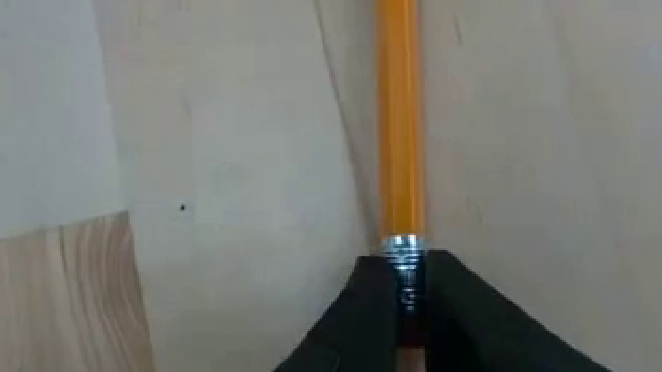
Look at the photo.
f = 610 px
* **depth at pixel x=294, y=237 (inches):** 3.7
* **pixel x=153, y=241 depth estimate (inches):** 3.8
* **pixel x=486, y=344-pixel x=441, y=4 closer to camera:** pixel x=486, y=344
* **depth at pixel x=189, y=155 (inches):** 3.8
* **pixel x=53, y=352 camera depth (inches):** 3.8
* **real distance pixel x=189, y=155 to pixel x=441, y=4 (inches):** 1.8
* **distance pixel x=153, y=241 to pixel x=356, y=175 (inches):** 1.3
